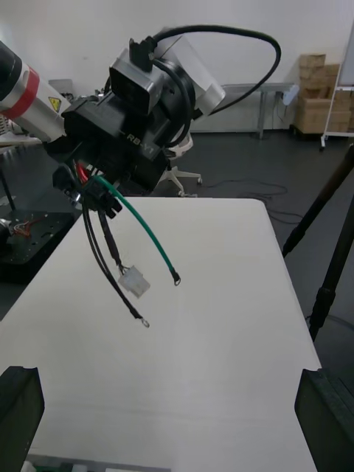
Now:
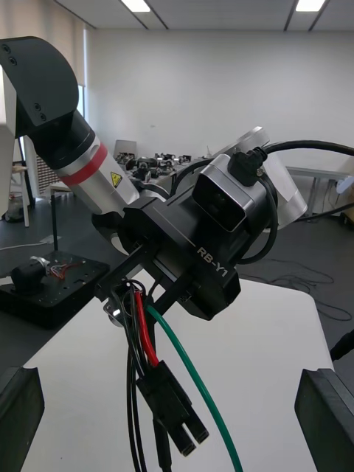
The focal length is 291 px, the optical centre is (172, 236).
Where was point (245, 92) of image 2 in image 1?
[178, 3]
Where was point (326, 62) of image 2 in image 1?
out of view
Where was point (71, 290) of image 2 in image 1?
[40, 244]
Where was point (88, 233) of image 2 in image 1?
[44, 187]
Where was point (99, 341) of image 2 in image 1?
[77, 271]
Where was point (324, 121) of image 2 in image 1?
[264, 27]
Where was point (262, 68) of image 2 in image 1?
out of view
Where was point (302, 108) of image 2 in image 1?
[241, 15]
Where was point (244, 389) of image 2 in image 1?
[210, 282]
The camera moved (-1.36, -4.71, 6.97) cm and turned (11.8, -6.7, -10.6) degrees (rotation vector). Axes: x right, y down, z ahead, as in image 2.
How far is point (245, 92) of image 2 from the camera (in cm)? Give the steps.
Same point in image 1: (178, 3)
Lens distortion: too large to triangulate
Estimated depth ≈ 418.6 cm
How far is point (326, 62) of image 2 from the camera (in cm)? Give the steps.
Same point in image 1: out of view, so can't triangulate
Estimated depth ≈ 384.7 cm
